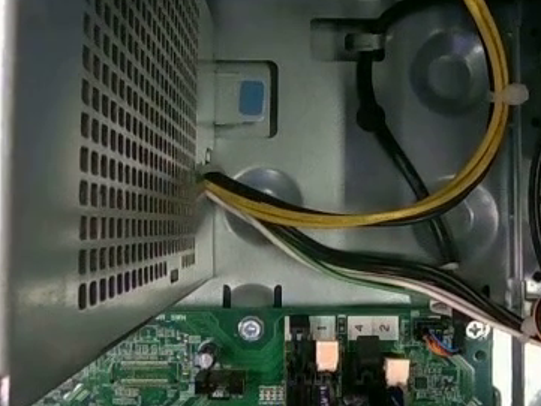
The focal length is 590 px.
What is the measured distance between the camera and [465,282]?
0.615 ft

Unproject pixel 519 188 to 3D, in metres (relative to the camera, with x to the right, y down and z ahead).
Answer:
(0.086, -0.005, 0.201)

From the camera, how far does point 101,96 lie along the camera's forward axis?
8.2cm

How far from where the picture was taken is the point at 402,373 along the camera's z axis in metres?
0.177

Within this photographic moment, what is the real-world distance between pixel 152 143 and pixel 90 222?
39 mm

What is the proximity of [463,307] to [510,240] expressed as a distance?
0.116ft

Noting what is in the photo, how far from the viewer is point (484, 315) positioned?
7.22 inches

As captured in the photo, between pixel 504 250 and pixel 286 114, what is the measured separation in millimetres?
89

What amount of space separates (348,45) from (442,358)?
111 millimetres

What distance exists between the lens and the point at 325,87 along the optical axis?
207mm

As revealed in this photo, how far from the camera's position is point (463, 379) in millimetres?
192

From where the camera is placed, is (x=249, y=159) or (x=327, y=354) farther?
(x=249, y=159)

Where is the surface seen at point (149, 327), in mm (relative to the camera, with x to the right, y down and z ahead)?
(-39, 40, 194)

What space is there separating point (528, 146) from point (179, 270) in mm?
130

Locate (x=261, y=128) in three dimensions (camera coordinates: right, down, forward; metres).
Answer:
(-0.003, -0.026, 0.207)

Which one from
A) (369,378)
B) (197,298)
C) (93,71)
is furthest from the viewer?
(197,298)

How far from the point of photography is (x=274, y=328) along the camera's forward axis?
19.4cm

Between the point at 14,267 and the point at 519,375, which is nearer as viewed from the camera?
the point at 14,267

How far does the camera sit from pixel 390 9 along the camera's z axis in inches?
8.07

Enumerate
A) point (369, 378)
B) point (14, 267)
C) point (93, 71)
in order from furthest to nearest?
point (369, 378) → point (93, 71) → point (14, 267)

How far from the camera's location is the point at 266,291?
0.667 ft

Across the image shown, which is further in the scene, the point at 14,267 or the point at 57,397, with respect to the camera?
the point at 57,397
